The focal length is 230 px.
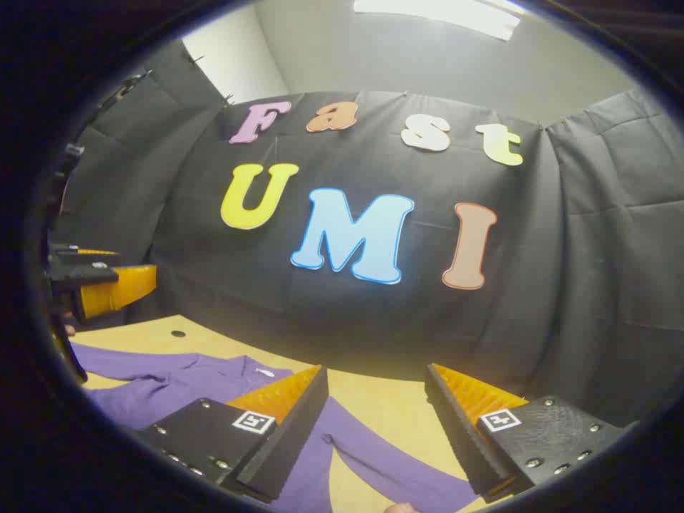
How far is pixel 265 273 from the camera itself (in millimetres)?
725

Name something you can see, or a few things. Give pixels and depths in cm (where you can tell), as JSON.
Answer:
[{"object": "tabletop", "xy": [377, 406], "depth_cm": 44.1}, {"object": "sleeve", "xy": [385, 463]}]

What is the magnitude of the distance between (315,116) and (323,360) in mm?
1095

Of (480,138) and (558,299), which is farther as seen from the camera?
(480,138)

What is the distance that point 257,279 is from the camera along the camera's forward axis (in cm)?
72.5

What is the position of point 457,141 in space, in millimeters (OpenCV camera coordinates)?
(415, -504, 684)

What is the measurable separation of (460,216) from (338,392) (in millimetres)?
686

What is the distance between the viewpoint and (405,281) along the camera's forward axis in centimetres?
64.5

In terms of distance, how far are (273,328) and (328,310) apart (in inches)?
8.07

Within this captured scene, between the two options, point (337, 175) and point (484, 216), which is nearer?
point (484, 216)

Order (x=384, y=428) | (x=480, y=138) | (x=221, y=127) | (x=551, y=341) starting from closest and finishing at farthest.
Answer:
(x=384, y=428), (x=551, y=341), (x=480, y=138), (x=221, y=127)

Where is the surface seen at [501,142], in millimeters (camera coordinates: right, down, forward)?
(614, -535, 645)

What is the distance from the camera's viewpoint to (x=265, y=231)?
750mm

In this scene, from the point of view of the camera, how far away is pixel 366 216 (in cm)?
68.1

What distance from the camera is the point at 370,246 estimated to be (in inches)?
25.98

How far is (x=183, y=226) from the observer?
812 mm

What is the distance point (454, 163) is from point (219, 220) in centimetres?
89.3

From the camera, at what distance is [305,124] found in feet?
2.71
